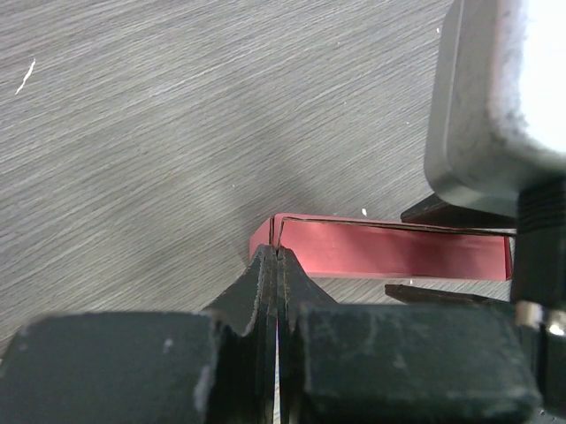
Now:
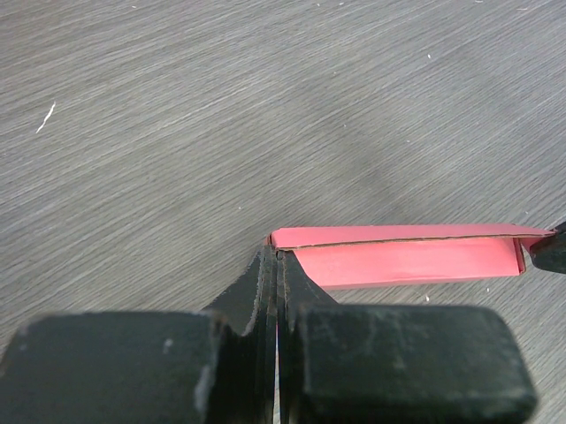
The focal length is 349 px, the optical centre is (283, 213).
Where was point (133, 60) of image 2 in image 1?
[122, 15]
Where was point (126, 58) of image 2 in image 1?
[113, 12]
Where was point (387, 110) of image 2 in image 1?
[390, 88]
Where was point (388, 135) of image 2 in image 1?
[388, 115]
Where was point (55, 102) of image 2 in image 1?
[35, 60]
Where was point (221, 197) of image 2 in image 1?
[215, 173]
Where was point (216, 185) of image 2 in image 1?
[210, 161]
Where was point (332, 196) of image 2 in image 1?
[328, 177]
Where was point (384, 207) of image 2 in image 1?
[378, 190]
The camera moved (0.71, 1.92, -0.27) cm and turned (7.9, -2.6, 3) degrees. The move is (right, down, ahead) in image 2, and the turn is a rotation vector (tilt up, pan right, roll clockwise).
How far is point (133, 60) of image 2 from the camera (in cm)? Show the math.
Match in image 1: (122, 15)
Lens distortion: small
Without the rotation = (122, 15) rotated by (-7.9, 2.6, -3) degrees = (142, 85)
Disparity in y = 85 - 60 = 25 px
Pixels from centre = 85 - 213 = -128 px
Depth = (focal length * move down - pixels from centre * move ahead) / disparity = (349 * 1.92 - (-128) * (-0.27)) / 25 = (670.08 - 34.56) / 25 = 635.52 / 25 = 25.4 cm
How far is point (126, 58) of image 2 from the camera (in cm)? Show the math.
Match in image 1: (113, 12)
Lens distortion: small
Without the rotation = (113, 12) rotated by (-7.9, 2.6, -3) degrees = (134, 83)
Disparity in y = 83 - 58 = 25 px
Pixels from centre = 83 - 213 = -130 px
Depth = (focal length * move down - pixels from centre * move ahead) / disparity = (349 * 1.92 - (-130) * (-0.27)) / 25 = (670.08 - 35.1) / 25 = 634.98 / 25 = 25.4 cm
